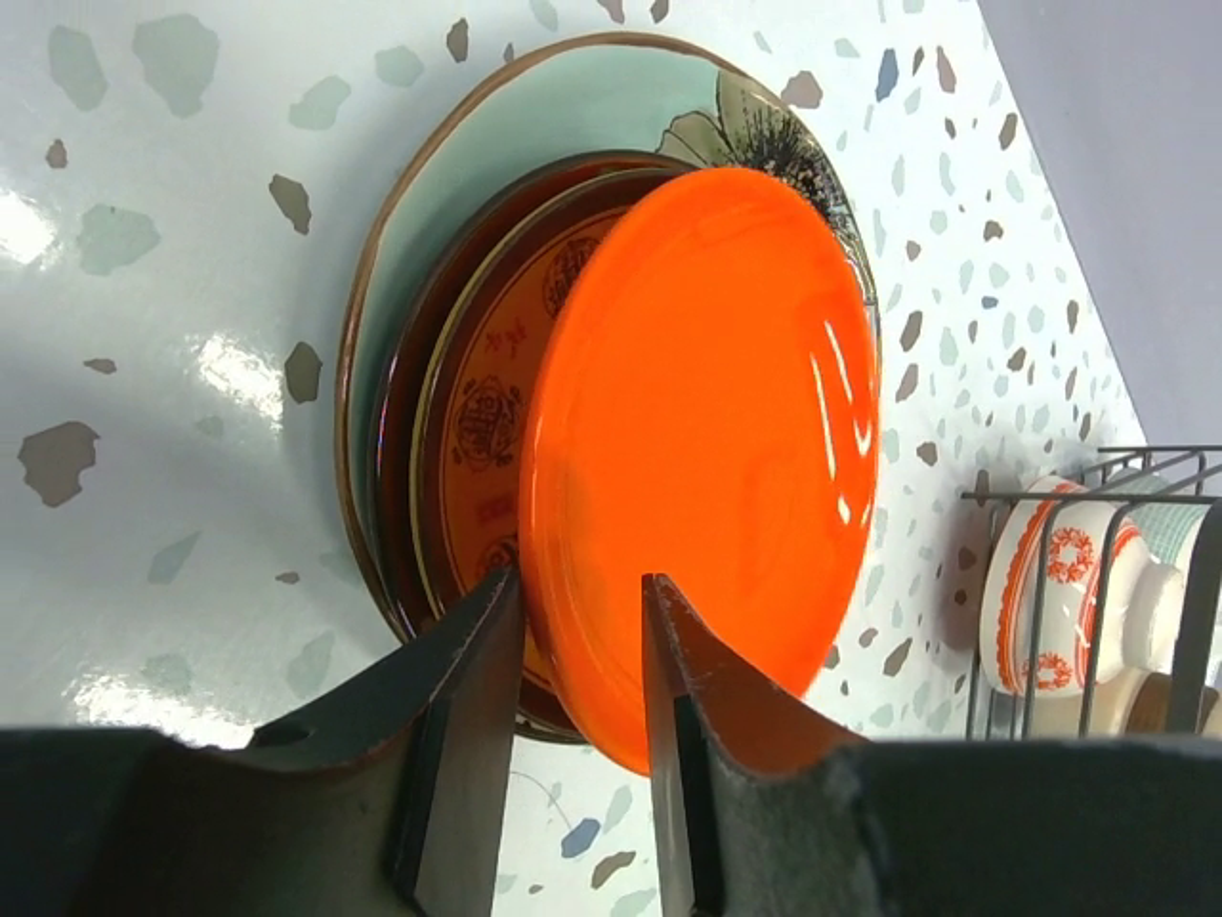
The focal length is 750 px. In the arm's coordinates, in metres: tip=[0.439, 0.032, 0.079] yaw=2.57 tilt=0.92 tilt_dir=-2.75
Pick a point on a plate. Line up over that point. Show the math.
Plate: at (617, 90)
Going straight down, the gripper lands at: (565, 580)
Gap right in the picture: about 0.041 m
Gap up in the picture: about 0.114 m
Picture right, in the arm's axes = (cos(yaw), sin(yaw)) = (cos(2.57), sin(2.57)) = (-0.841, 0.541)
Picture up, in the arm's axes = (-sin(yaw), cos(yaw)) = (-0.541, -0.841)
Move = gap right * picture right + gap up * picture up = 0.041 * (-0.841, 0.541) + 0.114 * (-0.541, -0.841) = (-0.096, -0.074) m
Target = tip + move = (0.439, 0.032) + (-0.096, -0.074) = (0.343, -0.042) m
Length of the move = sqrt((-0.096)^2 + (-0.074)^2) = 0.121 m
Lined up already (within 0.02 m)? 0.121 >= 0.02, so no
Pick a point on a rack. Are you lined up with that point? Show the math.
Rack: at (999, 715)
Going straight down, the gripper lands at: (565, 580)
Gap right in the picture: about 0.344 m
Gap up in the picture: about -0.157 m
Picture right, in the arm's axes = (cos(yaw), sin(yaw)) = (cos(2.57), sin(2.57)) = (-0.841, 0.541)
Picture up, in the arm's axes = (-sin(yaw), cos(yaw)) = (-0.541, -0.841)
Move = gap right * picture right + gap up * picture up = 0.344 * (-0.841, 0.541) + (-0.157) * (-0.541, -0.841) = (-0.204, 0.318) m
Target = tip + move = (0.439, 0.032) + (-0.204, 0.318) = (0.235, 0.350) m
Length of the move = sqrt((-0.204)^2 + 0.318^2) = 0.378 m
Lined up (within 0.02 m)? 0.378 >= 0.02, so no
